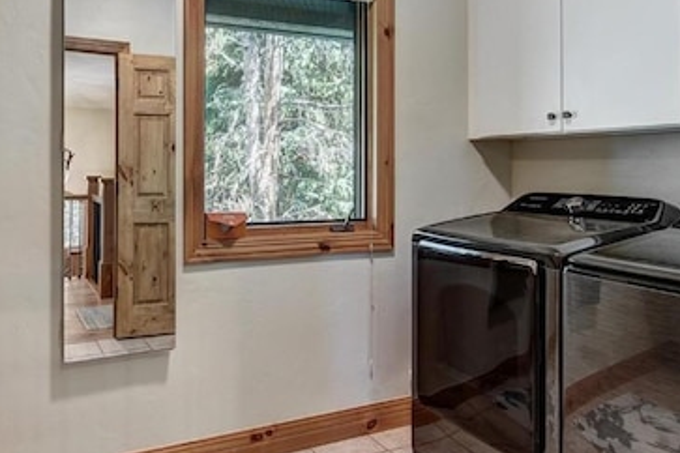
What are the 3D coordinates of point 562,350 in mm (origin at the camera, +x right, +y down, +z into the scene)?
(643, 357, 1776)

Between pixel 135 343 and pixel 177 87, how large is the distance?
3.19 feet

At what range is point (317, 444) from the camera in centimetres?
242

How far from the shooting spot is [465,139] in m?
2.73

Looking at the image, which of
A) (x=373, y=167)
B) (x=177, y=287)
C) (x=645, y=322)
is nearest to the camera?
(x=645, y=322)

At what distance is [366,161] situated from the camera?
98.5 inches

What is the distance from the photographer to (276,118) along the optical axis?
2.36 metres

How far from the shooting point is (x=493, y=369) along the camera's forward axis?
6.51 ft

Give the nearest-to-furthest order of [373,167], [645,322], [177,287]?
[645,322]
[177,287]
[373,167]

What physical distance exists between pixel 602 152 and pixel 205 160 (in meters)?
1.72

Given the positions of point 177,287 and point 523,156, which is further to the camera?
point 523,156

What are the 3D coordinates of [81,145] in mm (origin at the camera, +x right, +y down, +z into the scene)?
(-912, -285, 1739)

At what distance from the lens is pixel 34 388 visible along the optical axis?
1.77 meters

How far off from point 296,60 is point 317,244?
0.84 meters

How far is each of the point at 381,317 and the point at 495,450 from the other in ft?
2.39

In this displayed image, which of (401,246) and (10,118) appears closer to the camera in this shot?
(10,118)

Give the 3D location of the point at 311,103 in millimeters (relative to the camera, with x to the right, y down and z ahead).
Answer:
(-139, -576, 2441)

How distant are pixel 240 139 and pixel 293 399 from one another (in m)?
1.13

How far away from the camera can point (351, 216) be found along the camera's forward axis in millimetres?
2542

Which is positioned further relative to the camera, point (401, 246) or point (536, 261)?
point (401, 246)

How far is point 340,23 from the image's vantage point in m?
2.44

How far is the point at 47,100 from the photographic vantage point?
1678 mm

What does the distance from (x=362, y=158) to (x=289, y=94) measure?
0.45m
